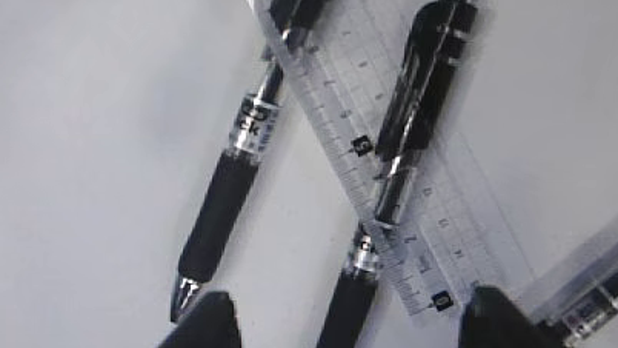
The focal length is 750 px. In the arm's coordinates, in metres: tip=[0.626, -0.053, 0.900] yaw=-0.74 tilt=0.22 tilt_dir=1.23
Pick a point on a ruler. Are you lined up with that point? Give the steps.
Ruler: pixel (348, 93)
Where the gripper would land: (368, 164)
Gap right in the picture ≈ -0.005 m
Gap up in the picture ≈ 0.021 m
Picture right, in the arm's axes = (cos(yaw), sin(yaw)) = (cos(-0.74), sin(-0.74)) = (0.738, -0.674)
Picture up, in the arm's axes = (-sin(yaw), cos(yaw)) = (0.674, 0.738)
Move = gap right * picture right + gap up * picture up = -0.005 * (0.738, -0.674) + 0.021 * (0.674, 0.738) = (0.010, 0.019) m
Goal = tip + move = (0.626, -0.053) + (0.010, 0.019) = (0.636, -0.034) m
Distance to move = sqrt(0.010^2 + 0.019^2) = 0.021 m
Lined up (within 0.02 m)? 0.021 >= 0.02, so no
